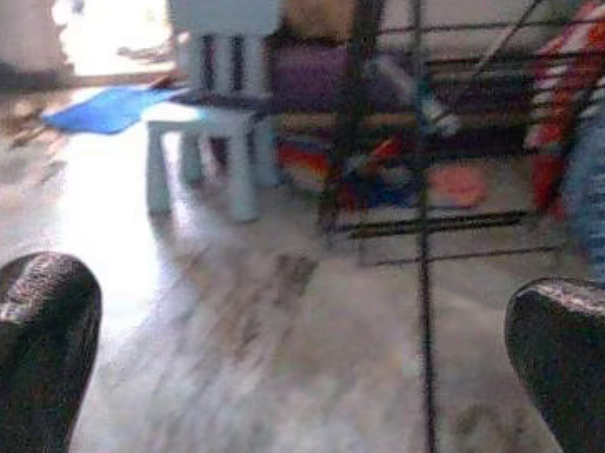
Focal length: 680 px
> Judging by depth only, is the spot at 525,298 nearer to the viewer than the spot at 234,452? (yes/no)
yes
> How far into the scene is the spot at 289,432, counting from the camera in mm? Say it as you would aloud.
one thousand one hundred eighty-one millimetres
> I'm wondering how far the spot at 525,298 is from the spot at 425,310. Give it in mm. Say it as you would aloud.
nine hundred twenty-nine millimetres
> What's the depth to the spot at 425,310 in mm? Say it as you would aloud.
one thousand ten millimetres
